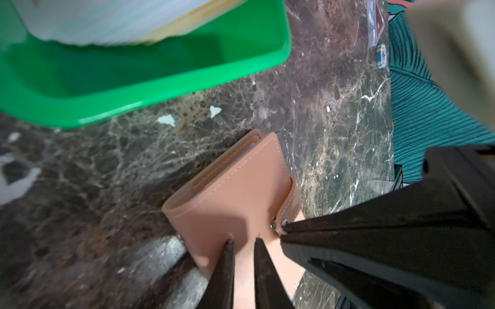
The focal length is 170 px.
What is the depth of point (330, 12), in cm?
19.5
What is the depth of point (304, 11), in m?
0.16
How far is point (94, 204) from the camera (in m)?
0.07
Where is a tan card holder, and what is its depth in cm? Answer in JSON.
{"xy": [243, 195], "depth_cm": 9.7}
